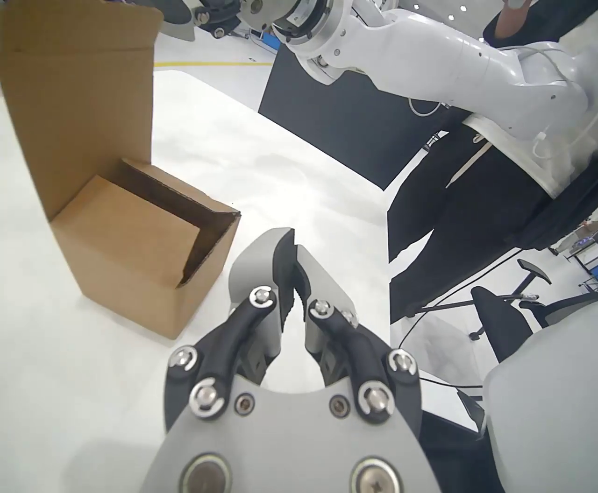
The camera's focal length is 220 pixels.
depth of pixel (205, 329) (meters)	0.195
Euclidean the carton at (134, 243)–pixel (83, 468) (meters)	0.138
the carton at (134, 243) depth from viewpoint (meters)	0.122
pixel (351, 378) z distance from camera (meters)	0.068
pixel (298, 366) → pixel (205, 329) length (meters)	0.091
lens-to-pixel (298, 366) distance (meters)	0.204
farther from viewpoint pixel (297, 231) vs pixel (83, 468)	pixel (297, 231)
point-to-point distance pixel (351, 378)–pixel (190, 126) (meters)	0.447
